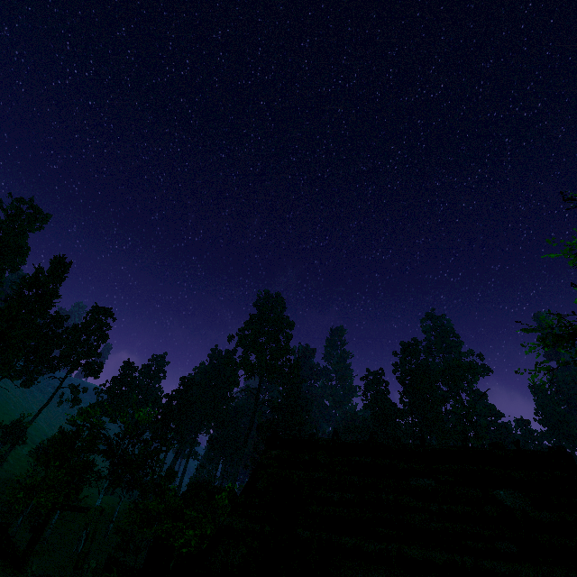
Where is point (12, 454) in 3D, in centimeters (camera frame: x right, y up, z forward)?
(-5208, -3135, 5438)

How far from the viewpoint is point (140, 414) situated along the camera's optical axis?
35.0 metres

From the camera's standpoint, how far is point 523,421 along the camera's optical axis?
257ft

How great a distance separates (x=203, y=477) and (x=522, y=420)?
88.3m

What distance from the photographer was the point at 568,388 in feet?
260

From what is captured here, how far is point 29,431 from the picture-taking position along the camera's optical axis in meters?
67.4

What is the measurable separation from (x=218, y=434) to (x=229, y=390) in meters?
10.3

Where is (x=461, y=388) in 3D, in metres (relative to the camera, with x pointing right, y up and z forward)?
(42.19, -24.34, 70.50)

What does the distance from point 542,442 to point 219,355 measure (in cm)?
8619

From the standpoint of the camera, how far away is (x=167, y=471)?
4106 cm

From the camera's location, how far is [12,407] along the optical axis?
7462 centimetres

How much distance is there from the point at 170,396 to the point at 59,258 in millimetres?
34834

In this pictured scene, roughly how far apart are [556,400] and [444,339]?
1201 inches

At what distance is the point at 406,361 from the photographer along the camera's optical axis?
7062 cm

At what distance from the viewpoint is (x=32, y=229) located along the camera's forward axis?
6034cm

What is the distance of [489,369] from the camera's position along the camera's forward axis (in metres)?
69.4

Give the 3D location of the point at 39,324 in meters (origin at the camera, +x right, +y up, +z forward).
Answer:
(-44.96, -6.42, 52.03)
